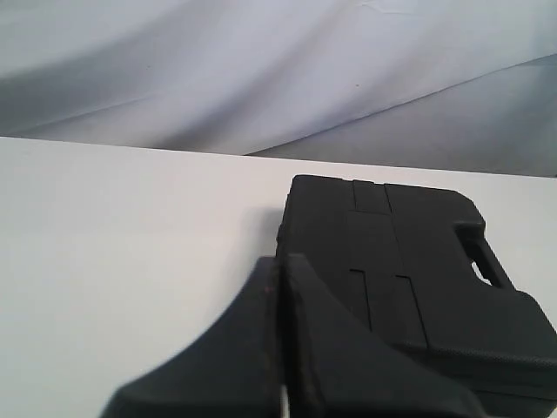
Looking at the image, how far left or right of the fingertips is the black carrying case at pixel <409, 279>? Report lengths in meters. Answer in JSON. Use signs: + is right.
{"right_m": 0.109}

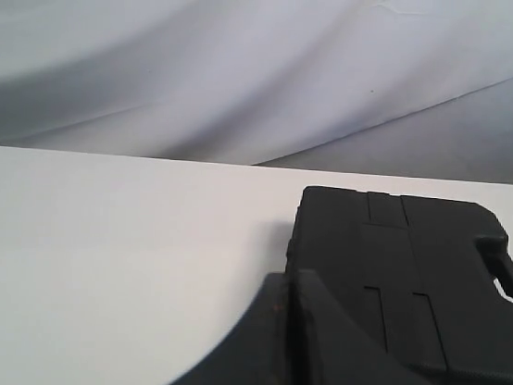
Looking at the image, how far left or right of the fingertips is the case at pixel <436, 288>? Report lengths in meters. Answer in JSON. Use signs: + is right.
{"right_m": 0.119}

